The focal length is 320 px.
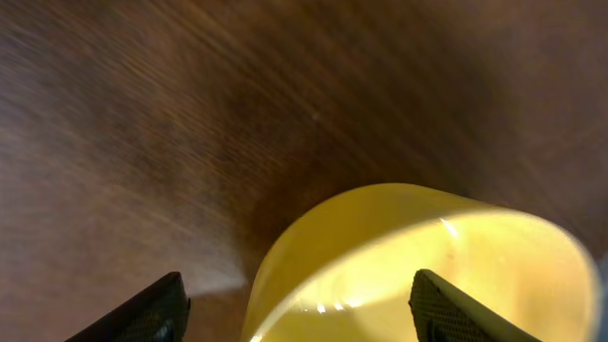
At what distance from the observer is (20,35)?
0.09 meters

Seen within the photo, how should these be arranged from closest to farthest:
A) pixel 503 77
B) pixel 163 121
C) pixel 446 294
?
pixel 446 294 < pixel 163 121 < pixel 503 77

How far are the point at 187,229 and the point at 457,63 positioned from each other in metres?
0.12

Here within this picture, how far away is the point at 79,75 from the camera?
97 mm

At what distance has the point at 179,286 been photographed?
0.300 ft

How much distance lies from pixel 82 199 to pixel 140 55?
54mm

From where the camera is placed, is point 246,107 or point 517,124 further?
point 517,124

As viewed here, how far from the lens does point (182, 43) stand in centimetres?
10.0

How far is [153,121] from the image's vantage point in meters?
0.11

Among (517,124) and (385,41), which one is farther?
(517,124)

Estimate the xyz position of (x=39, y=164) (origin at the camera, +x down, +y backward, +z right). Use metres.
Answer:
(-0.002, -0.103, -0.086)

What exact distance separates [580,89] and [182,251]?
0.18 meters

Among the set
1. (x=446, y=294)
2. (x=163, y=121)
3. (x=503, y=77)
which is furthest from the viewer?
(x=503, y=77)

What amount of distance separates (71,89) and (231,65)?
49 mm

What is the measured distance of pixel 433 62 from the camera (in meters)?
0.12

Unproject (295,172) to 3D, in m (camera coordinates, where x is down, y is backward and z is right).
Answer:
(0.001, -0.122, -0.003)

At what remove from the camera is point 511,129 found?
136 mm

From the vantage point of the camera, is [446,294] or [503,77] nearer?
[446,294]

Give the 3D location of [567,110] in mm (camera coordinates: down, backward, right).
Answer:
(-26, -139, 115)

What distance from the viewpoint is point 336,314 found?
0.468ft

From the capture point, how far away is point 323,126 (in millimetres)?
118

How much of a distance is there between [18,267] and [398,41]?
0.16m
